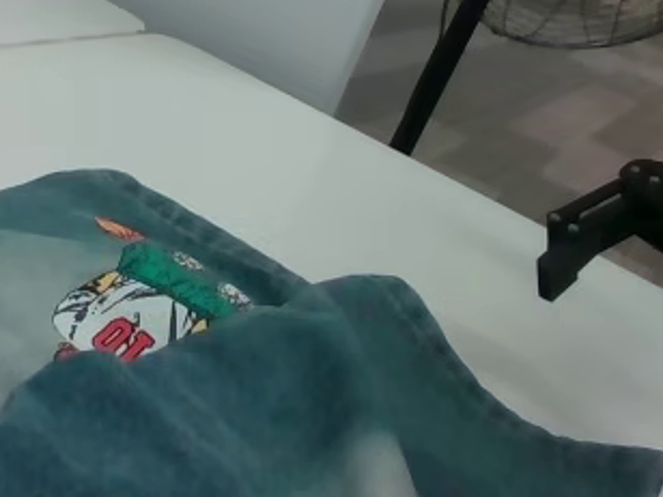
please estimate depth for pixel 270,431
[A] 0.237 m
[B] 0.885 m
[C] 0.458 m
[C] 0.458 m
How far do you reckon pixel 5,452 is from pixel 69,278?
[A] 0.172 m
[B] 0.090 m
[A] 0.172 m
What's the range from the camera to pixel 5,452?
[A] 0.912 m
[B] 0.581 m
[C] 0.370 m
[D] 0.235 m
[C] 0.370 m
Of the two, pixel 29,59 and pixel 29,390, which one is farther back?
[A] pixel 29,390
[B] pixel 29,59
[B] pixel 29,59
Could you estimate how far pixel 7,248 is from the camera?
[A] 0.126 m
[B] 0.259 m
[C] 0.534 m
[D] 0.061 m
[C] 0.534 m
